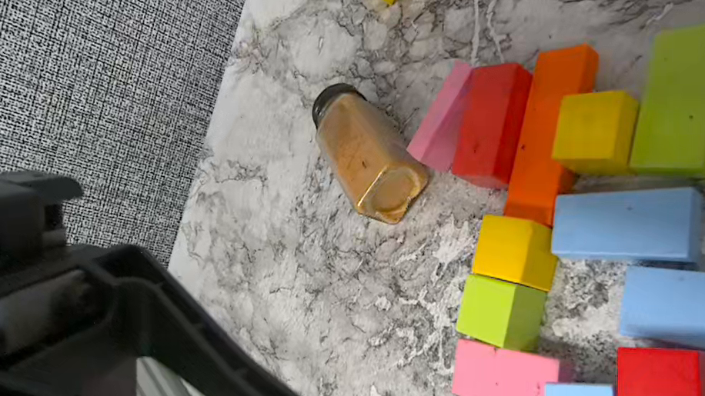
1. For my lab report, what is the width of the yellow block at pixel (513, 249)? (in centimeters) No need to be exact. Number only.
4
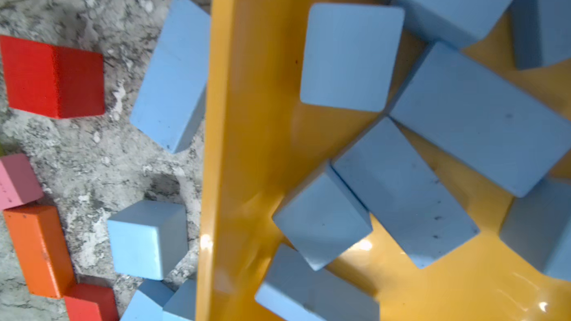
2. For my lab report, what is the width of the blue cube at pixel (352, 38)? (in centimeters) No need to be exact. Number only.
3
